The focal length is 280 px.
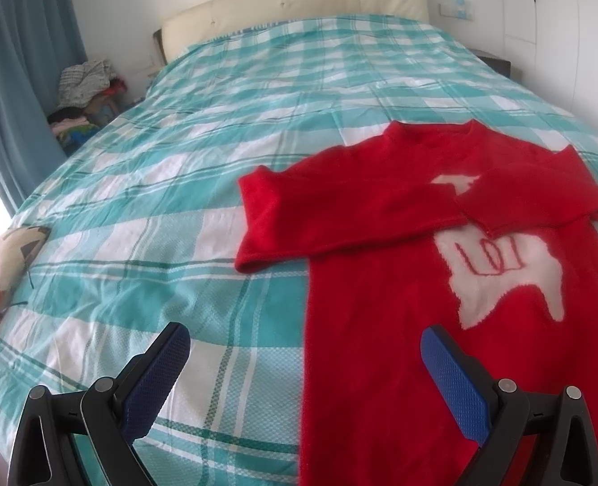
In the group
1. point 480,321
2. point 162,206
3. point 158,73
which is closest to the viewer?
point 480,321

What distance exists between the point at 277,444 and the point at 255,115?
0.585 meters

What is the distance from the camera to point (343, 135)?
0.403 meters

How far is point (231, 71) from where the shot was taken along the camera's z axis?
1.096 metres

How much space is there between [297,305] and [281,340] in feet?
0.109

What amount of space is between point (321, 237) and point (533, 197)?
0.259 meters

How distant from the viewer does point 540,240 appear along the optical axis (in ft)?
0.631

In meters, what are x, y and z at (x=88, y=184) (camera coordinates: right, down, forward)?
(-0.530, -0.147, 0.538)

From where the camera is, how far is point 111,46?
1.383 m

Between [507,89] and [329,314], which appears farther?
[507,89]

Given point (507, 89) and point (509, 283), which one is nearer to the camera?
point (509, 283)

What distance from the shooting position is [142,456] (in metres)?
0.143

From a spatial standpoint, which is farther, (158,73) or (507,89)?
(158,73)

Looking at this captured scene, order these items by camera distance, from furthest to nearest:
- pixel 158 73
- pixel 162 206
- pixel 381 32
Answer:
pixel 158 73 > pixel 381 32 > pixel 162 206

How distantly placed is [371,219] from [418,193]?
65mm

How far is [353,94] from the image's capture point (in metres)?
0.568

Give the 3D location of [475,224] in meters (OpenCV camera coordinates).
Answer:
(0.176, -0.019, 0.237)

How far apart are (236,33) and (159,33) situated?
2.191ft

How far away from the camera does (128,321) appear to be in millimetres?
239

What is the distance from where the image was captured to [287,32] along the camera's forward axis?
1099 mm

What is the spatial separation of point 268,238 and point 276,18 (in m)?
1.532

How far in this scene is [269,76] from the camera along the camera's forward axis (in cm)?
89.0

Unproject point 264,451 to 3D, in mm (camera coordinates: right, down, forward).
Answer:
(-24, 138, 145)
